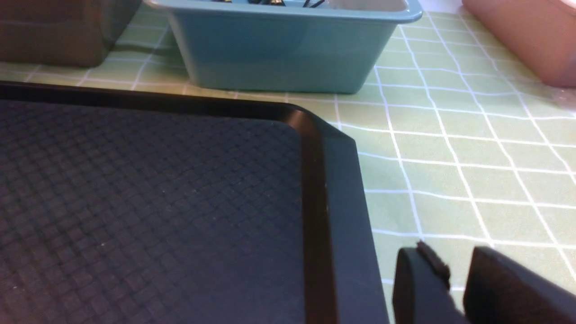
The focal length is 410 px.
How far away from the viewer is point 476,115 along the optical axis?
382 mm

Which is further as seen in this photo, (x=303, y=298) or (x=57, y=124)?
(x=57, y=124)

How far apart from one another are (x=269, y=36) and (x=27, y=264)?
230 millimetres

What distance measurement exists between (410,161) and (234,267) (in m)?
0.169

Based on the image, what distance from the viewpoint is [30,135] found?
0.308 m

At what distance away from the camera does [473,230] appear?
27.9cm

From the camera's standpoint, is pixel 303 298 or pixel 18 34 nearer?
pixel 303 298

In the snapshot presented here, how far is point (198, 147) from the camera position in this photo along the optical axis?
311 mm

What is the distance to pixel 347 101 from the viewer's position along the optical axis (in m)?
0.385

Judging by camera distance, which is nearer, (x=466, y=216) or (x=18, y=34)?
(x=466, y=216)

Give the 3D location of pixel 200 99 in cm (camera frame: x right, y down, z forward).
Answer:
(-8.0, -6.0, 34.6)

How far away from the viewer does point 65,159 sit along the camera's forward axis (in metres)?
0.291

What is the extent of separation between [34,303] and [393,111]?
0.306 meters

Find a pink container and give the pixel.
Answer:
[527,36]

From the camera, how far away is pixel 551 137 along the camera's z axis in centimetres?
36.6

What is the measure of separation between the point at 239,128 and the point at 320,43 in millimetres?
99

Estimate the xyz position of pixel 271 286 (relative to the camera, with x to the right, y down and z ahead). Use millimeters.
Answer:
(-14, 65, 228)

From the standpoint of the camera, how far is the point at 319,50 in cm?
34.8
